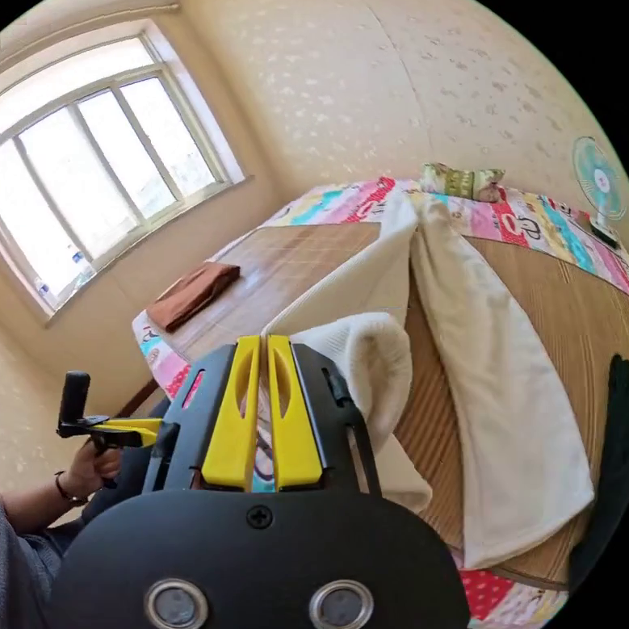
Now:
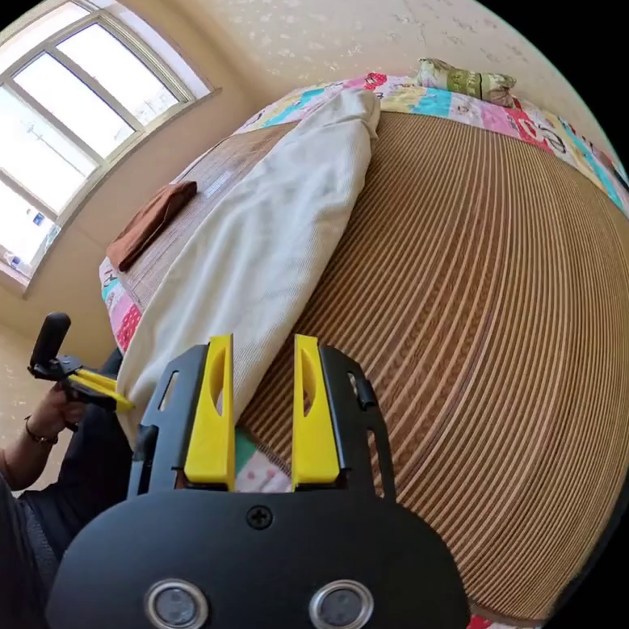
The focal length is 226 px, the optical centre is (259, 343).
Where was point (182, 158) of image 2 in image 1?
[216, 239]
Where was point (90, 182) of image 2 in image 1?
[131, 237]
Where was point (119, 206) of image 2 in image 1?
[155, 269]
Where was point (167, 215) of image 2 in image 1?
[215, 291]
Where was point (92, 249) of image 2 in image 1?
[124, 302]
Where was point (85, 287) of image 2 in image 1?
[108, 336]
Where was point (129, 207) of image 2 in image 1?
[163, 271]
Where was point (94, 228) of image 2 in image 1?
[128, 283]
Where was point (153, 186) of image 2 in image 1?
[187, 257]
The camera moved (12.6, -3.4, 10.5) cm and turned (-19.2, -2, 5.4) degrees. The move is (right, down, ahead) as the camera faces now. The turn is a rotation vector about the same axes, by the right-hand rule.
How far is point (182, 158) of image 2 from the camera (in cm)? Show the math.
Match in image 1: (216, 239)
Lens distortion: too large to triangulate
Depth by eye ≈ 112.3 cm
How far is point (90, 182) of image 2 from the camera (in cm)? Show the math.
Match in image 1: (131, 237)
Lens distortion: too large to triangulate
Depth by eye ≈ 95.3 cm
